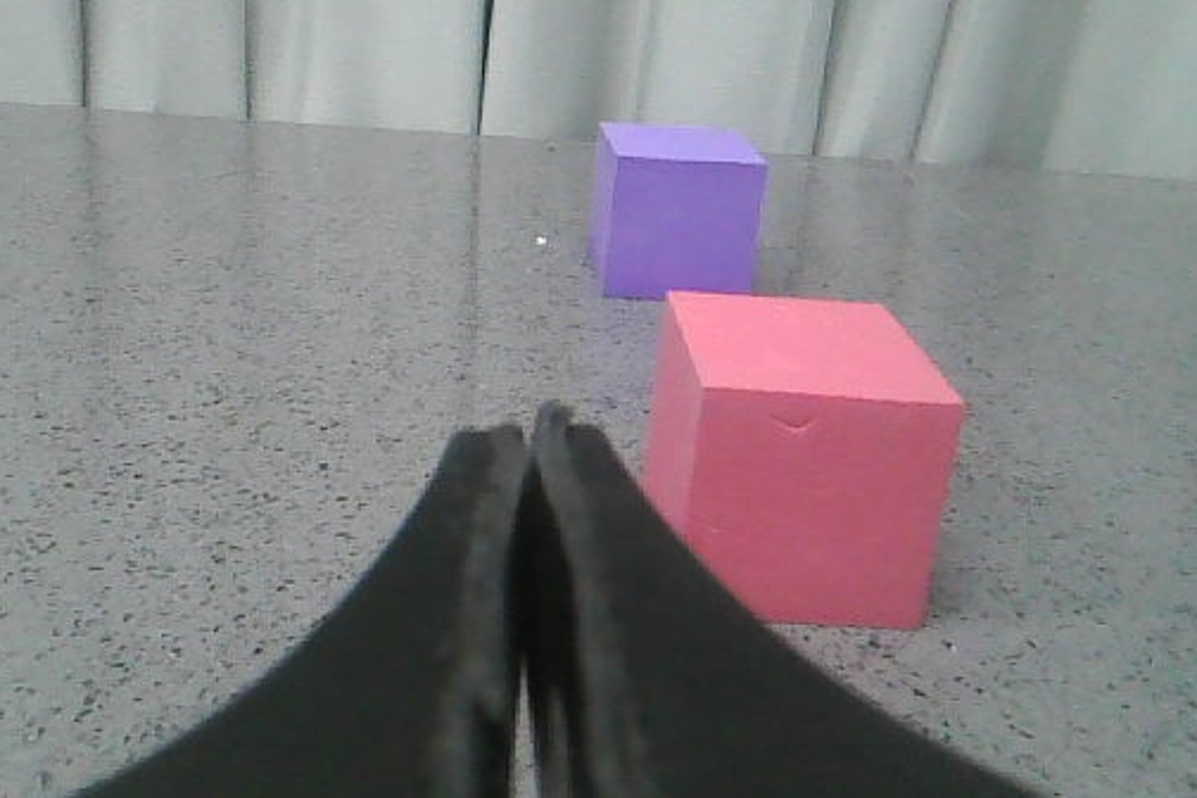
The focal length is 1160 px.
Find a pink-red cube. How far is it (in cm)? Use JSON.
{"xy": [803, 423], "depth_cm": 26.0}
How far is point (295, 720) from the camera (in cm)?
6.7
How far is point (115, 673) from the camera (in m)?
0.245
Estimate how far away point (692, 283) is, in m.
0.473
